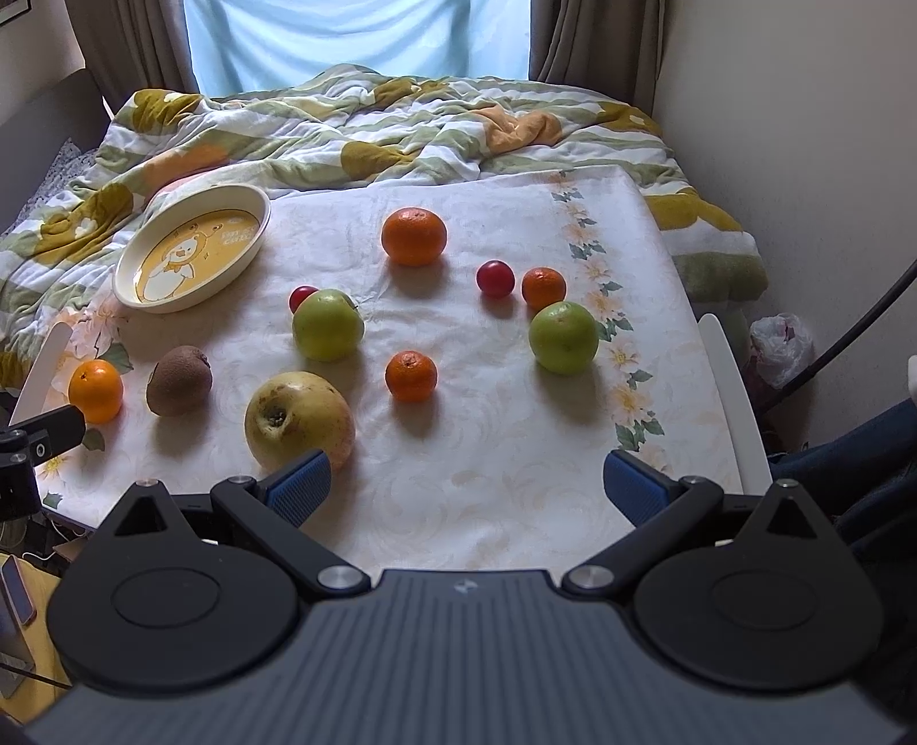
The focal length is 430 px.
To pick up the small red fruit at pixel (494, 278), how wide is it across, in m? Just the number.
0.031
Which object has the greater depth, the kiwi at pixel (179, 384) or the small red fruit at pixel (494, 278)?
small red fruit
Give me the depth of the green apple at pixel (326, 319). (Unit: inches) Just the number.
11.3
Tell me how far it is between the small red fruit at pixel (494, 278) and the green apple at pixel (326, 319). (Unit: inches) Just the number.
5.5
